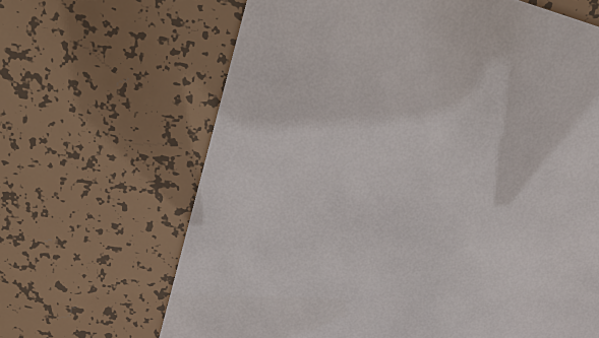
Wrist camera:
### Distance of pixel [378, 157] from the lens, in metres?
Roughly 0.180 m.

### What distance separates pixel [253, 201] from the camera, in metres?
Roughly 0.186 m.

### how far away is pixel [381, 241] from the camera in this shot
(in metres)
Around 0.189 m.

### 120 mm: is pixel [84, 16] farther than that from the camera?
Yes.

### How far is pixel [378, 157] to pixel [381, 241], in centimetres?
Around 2.7 cm, point to point.

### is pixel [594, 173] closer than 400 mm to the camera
Yes.

